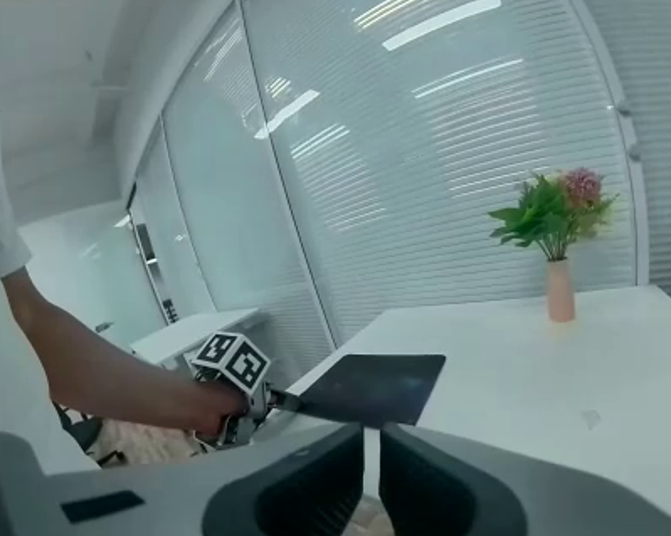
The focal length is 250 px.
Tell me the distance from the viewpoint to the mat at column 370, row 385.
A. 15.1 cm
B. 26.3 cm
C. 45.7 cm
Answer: C
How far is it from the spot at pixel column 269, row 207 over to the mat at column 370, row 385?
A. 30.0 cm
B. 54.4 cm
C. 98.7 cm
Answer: C
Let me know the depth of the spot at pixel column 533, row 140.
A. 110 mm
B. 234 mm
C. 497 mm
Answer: C
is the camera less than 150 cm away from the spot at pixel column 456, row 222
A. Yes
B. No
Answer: A
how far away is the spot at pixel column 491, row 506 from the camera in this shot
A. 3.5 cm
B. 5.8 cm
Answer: A
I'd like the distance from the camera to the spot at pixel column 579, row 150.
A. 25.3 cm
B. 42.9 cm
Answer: B
